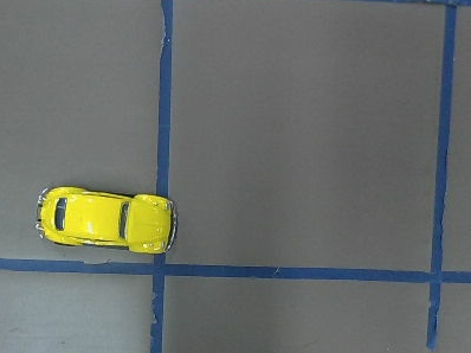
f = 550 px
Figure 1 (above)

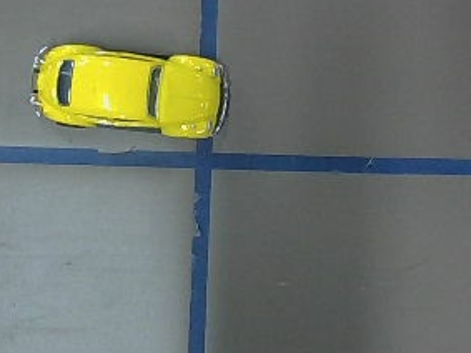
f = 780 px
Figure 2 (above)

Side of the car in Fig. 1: left.
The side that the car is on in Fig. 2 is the left.
